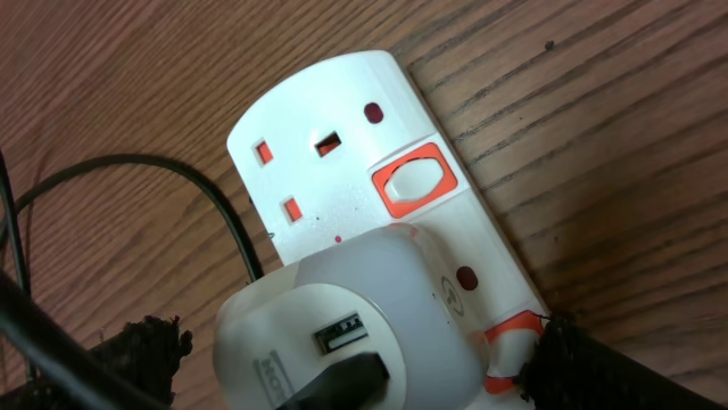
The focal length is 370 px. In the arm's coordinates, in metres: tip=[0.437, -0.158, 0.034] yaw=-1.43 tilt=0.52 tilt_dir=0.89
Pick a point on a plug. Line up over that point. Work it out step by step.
Plug: pixel (342, 297)
Where the gripper would land: (359, 338)
Error right in the image ≈ 0.002 m
Error up in the image ≈ 0.016 m
Image right, in the arm's axes = (cos(yaw), sin(yaw)) = (cos(-1.43), sin(-1.43)) = (0.140, -0.990)
Image up, in the arm's axes = (-sin(yaw), cos(yaw)) = (0.990, 0.140)
Move = error right × image right + error up × image up = 0.002 × (0.140, -0.990) + 0.016 × (0.990, 0.140) = (0.016, 0.000) m
Target = tip + move = (0.437, -0.158) + (0.016, 0.000) = (0.453, -0.158) m
Length of the move = √(0.016² + 0.000²) = 0.016 m
Lined up before moving (within 0.02 m)? 0.016 < 0.02, so yes
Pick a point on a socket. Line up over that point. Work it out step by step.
Socket: pixel (342, 172)
Where the gripper would land: (359, 338)
Error right in the image ≈ -0.013 m
Error up in the image ≈ 0.043 m
Image right, in the arm's axes = (cos(yaw), sin(yaw)) = (cos(-1.43), sin(-1.43)) = (0.140, -0.990)
Image up, in the arm's axes = (-sin(yaw), cos(yaw)) = (0.990, 0.140)
Move = error right × image right + error up × image up = -0.013 × (0.140, -0.990) + 0.043 × (0.990, 0.140) = (0.041, 0.019) m
Target = tip + move = (0.437, -0.158) + (0.041, 0.019) = (0.478, -0.139) m
Length of the move = √(0.041² + 0.019²) = 0.045 m
Lined up before moving (within 0.02 m)? 0.045 ≥ 0.02, so no
